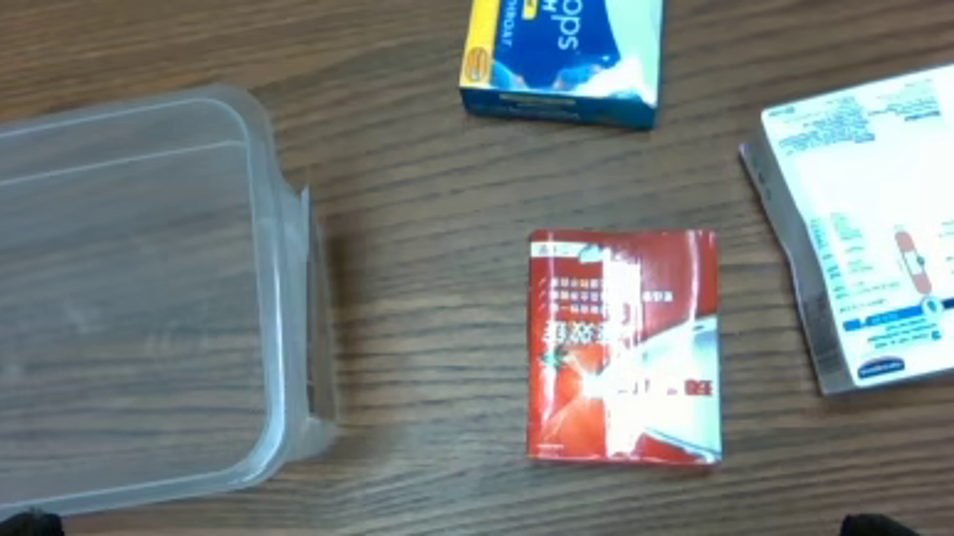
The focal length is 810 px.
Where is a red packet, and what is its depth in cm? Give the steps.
Position in the image: (624, 347)
Edge pixels: (624, 233), (624, 463)
Size in the image = 463 - 233 = 230 px
True size ≈ 8.6 cm
Depth = focal length · true size / size in the image = 810 · 8.6 / 230 = 30.3 cm
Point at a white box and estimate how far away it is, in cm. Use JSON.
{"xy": [910, 226], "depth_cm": 28.4}
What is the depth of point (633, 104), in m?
0.325
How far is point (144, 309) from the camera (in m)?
0.362
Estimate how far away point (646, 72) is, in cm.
32.2
